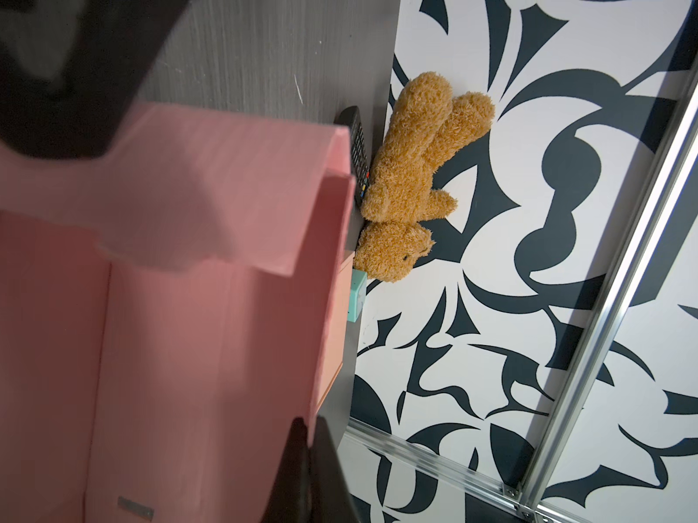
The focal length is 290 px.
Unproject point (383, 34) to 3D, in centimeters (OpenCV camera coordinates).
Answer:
(4.6, -30.7, 43.8)

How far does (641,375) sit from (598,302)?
0.494ft

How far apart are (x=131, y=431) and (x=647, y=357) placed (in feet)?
2.513

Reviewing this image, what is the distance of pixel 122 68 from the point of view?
52mm

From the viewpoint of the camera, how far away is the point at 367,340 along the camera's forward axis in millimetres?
744

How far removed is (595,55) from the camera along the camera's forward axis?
49.1 cm

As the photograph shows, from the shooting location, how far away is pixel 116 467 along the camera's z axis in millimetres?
125

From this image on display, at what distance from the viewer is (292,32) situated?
22.2 cm

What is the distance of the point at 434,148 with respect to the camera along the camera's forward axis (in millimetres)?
493

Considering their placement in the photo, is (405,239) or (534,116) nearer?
(405,239)

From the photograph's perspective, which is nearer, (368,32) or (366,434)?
(368,32)

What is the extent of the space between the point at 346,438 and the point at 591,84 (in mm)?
847

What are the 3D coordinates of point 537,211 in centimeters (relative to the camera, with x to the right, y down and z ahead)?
(32.7, -8.2, 57.1)

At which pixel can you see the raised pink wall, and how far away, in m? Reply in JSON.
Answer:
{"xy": [217, 317], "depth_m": 0.122}

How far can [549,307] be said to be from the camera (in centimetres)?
61.2

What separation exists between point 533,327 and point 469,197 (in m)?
0.273

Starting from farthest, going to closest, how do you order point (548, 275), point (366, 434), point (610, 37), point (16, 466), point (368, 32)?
point (366, 434)
point (548, 275)
point (610, 37)
point (368, 32)
point (16, 466)

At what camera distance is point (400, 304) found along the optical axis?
2.276 feet
